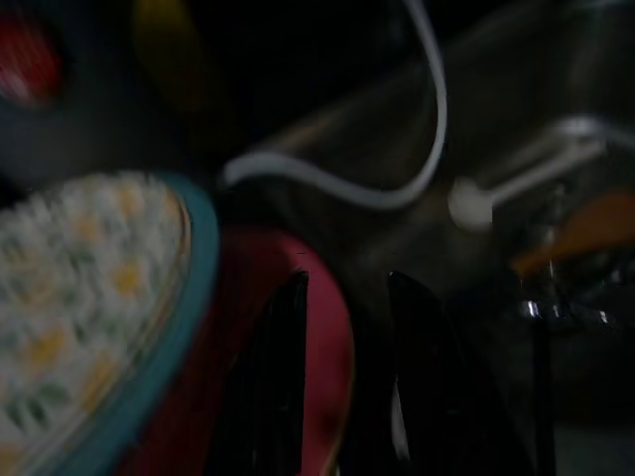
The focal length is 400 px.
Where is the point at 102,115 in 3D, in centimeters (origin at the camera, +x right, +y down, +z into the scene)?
(-13.1, -7.4, 24.2)

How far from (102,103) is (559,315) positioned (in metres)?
0.462

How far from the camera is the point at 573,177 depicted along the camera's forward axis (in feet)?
1.793

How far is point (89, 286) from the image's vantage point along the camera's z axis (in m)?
0.176

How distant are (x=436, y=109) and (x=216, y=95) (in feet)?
0.870

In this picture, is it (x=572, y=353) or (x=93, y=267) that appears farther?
(x=572, y=353)

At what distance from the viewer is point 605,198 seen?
0.509 metres

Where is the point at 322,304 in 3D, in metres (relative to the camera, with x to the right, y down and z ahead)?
(0.004, 0.035, 0.202)

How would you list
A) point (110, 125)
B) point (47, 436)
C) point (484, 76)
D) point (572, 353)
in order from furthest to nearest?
point (484, 76) > point (572, 353) > point (110, 125) > point (47, 436)

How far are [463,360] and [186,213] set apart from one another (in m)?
0.145

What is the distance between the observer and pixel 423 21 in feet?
1.400

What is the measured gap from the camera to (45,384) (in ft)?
0.465

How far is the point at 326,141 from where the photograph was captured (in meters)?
0.432

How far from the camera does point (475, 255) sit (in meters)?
0.515

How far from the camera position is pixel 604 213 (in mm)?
489

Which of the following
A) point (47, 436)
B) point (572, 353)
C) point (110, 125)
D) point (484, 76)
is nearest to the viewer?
point (47, 436)

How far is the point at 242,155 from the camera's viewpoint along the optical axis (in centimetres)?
41.3

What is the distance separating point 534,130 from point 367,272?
0.333 meters

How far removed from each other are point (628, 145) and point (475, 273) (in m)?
0.293

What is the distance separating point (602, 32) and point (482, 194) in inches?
9.68

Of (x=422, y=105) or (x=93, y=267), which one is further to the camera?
(x=422, y=105)

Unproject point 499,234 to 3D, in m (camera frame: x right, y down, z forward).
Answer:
(0.246, -0.002, 0.526)

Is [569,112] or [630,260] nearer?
[630,260]
